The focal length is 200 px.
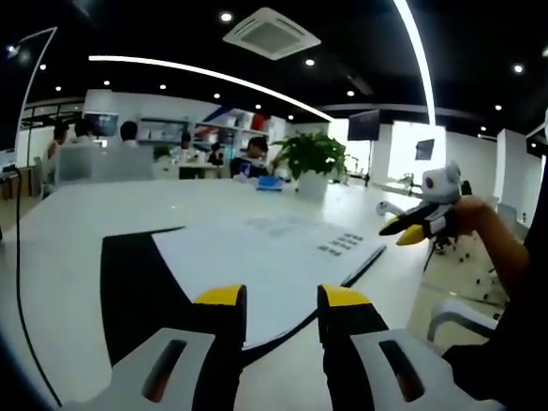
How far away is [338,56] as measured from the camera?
8.800 feet

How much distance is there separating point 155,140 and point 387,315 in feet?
17.420

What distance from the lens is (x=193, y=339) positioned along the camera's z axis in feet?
0.188

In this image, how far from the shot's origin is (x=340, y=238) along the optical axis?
39.4 cm

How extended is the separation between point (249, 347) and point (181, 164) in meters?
3.312

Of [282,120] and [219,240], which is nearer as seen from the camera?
[219,240]

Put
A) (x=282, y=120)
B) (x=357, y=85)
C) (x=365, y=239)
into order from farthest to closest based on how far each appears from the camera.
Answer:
(x=282, y=120) → (x=357, y=85) → (x=365, y=239)

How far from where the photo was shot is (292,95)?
4.859 m

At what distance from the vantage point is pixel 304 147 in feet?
2.700

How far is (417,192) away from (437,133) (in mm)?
2398

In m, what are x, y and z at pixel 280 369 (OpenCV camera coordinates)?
(0.004, 0.130, 0.118)

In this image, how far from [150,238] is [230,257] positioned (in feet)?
0.544

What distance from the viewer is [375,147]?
15.629 feet

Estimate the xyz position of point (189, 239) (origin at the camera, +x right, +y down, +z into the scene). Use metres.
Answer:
(-0.153, 0.061, 0.334)

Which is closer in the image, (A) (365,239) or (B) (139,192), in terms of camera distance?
(A) (365,239)

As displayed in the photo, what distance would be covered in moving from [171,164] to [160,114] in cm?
268.8

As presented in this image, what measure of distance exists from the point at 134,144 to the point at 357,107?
209.24 inches

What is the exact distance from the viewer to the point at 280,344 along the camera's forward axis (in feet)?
0.479

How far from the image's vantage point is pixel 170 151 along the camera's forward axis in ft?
10.064

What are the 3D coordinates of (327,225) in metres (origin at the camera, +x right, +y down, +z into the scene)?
(0.131, 0.048, 0.474)

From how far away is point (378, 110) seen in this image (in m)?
1.763

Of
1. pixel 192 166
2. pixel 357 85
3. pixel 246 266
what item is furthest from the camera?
pixel 357 85

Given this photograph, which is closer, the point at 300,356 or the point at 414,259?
the point at 300,356
